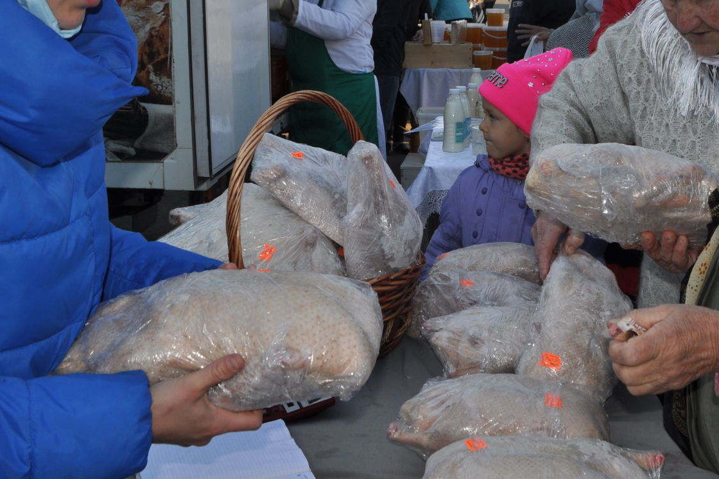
Depth difference? the wicker basket at pixel (384,284) vs. the spot at (23,277). (Unit: meters) Number only.

0.57

Depth difference? the spot at (269,239) vs. the spot at (263,359). (Unit: meters) Number only.

0.51

What distance separates the spot at (716,92) from the camera? (Unit: meters) Number only.

1.61

Say how far the wicker basket at pixel (384,284) is from the spot at (269,239). (Unit: meters) Number only.

0.23

Estimate the distance that separates the spot at (23,277) and the spot at (716,92). (Unit: meters) Number only.

1.11

